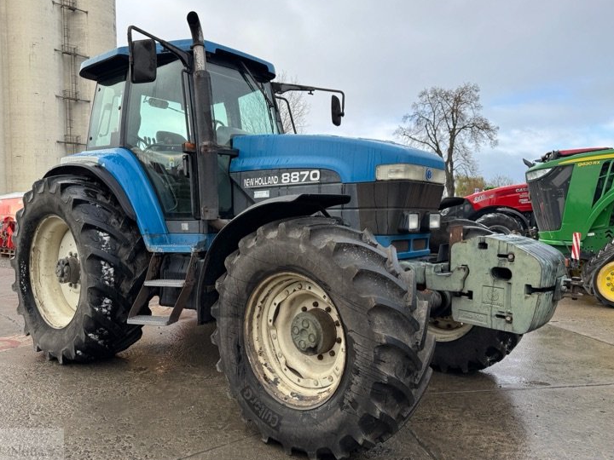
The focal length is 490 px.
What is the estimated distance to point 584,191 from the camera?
289 inches

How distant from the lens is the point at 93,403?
3.23 metres

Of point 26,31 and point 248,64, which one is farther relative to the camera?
point 26,31

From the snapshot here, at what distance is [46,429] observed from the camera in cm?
284

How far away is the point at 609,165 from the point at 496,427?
5719mm

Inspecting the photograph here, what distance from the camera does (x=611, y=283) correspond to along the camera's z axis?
689 cm

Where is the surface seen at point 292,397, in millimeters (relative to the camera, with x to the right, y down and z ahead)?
(-77, 917, 2670)

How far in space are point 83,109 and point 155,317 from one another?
31586 mm

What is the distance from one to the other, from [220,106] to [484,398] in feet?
9.55

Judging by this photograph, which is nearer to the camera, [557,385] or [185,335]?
[557,385]

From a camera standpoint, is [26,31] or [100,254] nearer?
[100,254]

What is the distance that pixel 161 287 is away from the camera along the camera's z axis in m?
3.87

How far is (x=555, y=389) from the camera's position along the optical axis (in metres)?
3.62

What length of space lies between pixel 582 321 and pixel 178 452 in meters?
5.35

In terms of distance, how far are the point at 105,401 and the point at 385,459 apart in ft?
6.26

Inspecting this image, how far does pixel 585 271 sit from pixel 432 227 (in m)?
4.67

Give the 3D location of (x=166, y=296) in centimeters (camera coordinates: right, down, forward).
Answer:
(-111, 52, 384)

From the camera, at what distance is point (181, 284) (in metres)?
3.52

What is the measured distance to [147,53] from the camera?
10.2 ft

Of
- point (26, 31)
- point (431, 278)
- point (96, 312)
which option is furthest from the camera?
point (26, 31)

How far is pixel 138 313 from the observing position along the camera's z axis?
3833mm

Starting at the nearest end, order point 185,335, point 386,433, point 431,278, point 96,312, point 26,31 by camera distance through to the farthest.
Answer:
1. point 386,433
2. point 431,278
3. point 96,312
4. point 185,335
5. point 26,31

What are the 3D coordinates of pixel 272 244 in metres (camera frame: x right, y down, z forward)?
(-0.19, 0.08, 2.63)
